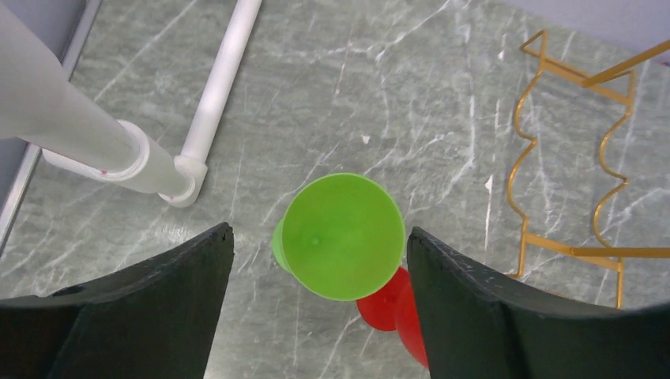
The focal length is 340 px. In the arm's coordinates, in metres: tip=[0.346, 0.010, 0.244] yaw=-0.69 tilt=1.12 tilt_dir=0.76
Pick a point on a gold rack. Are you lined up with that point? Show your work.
Gold rack: at (596, 256)
Spot straight below the gripper: (276, 252)
Gap right in the picture ≈ 0.347 m
Gap up in the picture ≈ -0.001 m
Picture right, in the arm's axes = (cos(yaw), sin(yaw)) = (cos(-0.69), sin(-0.69)) = (0.771, -0.637)
Picture up, in the arm's axes = (-sin(yaw), cos(yaw)) = (0.637, 0.771)
Move = gap right * picture right + gap up * picture up = 0.347 * (0.771, -0.637) + (-0.001) * (0.637, 0.771) = (0.267, -0.222) m
New position = tip + move = (0.346, 0.010) + (0.267, -0.222) = (0.613, -0.212) m
Distance to move = sqrt(0.267^2 + (-0.222)^2) = 0.347 m
Lined up (within 0.02 m)? 0.347 >= 0.02, so no
